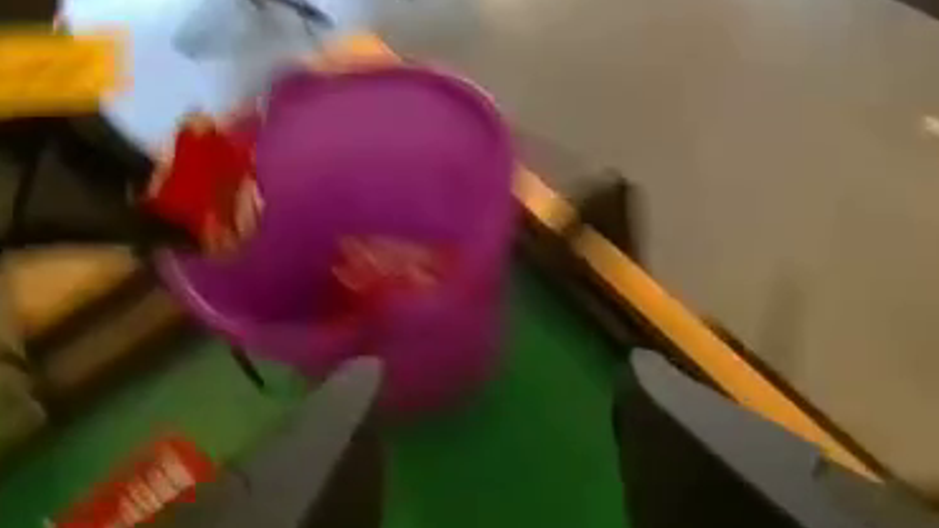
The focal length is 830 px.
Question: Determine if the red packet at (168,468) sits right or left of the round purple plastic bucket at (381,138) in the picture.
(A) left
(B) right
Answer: (A)

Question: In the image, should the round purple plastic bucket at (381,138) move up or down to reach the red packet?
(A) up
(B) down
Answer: (B)

